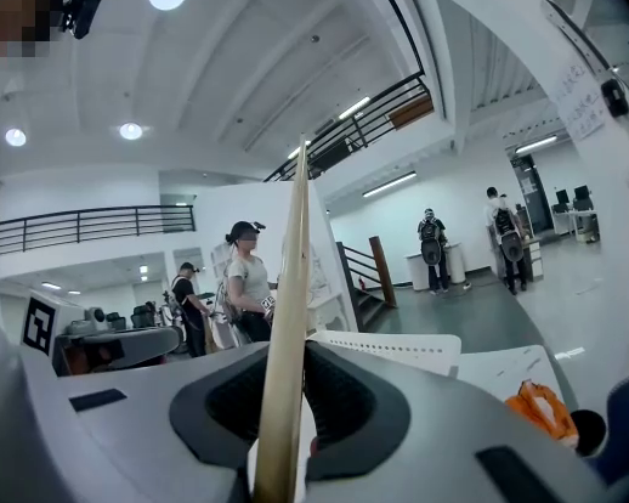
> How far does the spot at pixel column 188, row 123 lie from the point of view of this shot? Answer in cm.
405.1
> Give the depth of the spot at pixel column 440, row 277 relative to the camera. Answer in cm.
313.5
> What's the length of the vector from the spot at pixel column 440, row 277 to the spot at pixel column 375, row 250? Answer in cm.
138.5
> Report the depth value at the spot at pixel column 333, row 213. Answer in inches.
194.6
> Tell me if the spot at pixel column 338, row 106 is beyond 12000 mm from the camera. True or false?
false
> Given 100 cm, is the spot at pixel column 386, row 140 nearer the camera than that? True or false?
false
